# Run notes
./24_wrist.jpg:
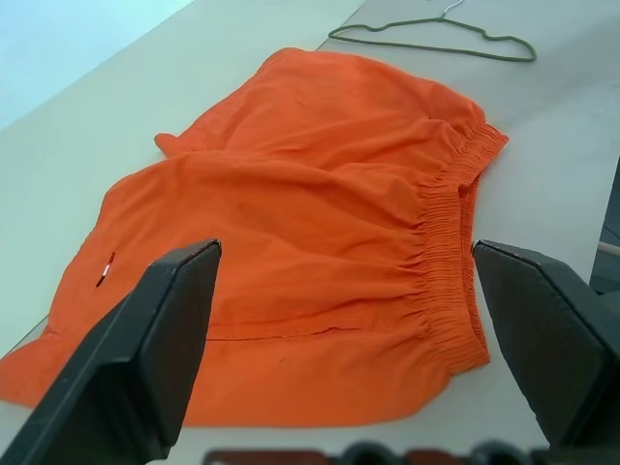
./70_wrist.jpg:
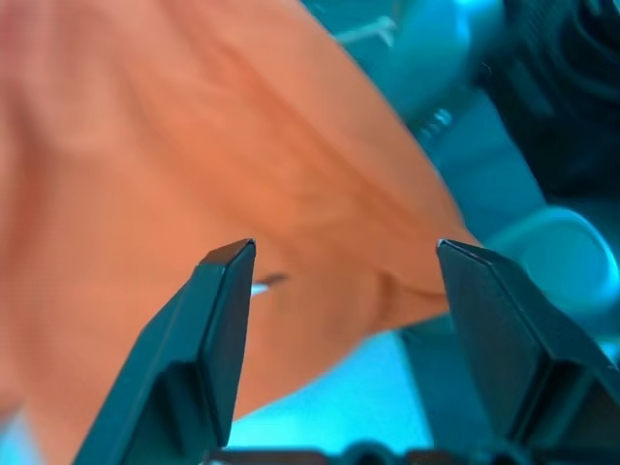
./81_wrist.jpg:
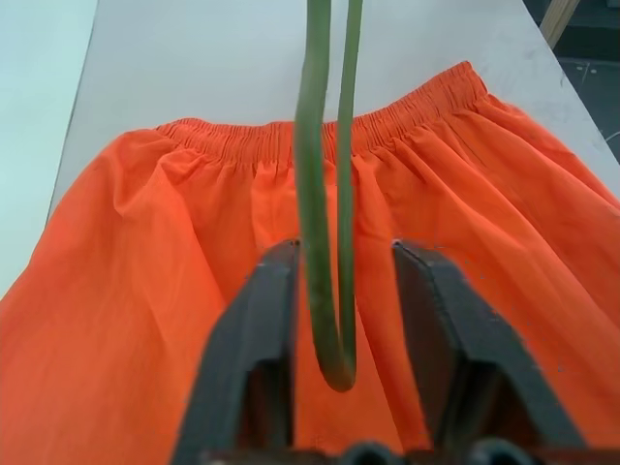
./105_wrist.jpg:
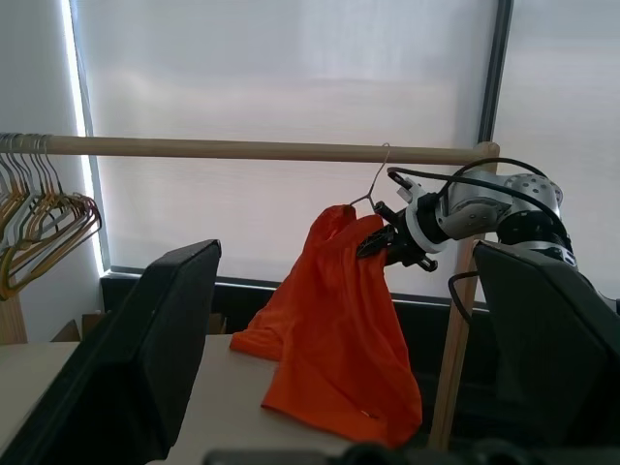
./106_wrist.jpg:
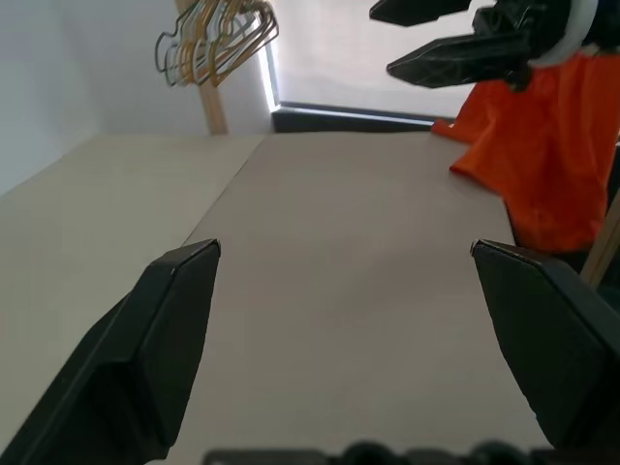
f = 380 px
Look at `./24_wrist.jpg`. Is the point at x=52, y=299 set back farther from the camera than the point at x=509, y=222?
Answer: Yes.
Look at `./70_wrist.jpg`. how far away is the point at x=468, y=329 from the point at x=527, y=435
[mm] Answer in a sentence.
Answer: The point at x=468, y=329 lies at a distance from the point at x=527, y=435 of about 24mm.
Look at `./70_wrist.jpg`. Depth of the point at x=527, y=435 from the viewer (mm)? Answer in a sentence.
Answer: Looking through the camera, the point at x=527, y=435 is about 68mm away.
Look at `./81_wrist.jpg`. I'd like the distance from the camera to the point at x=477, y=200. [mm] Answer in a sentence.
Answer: Relative to the camera, the point at x=477, y=200 sits at a depth of 211mm.
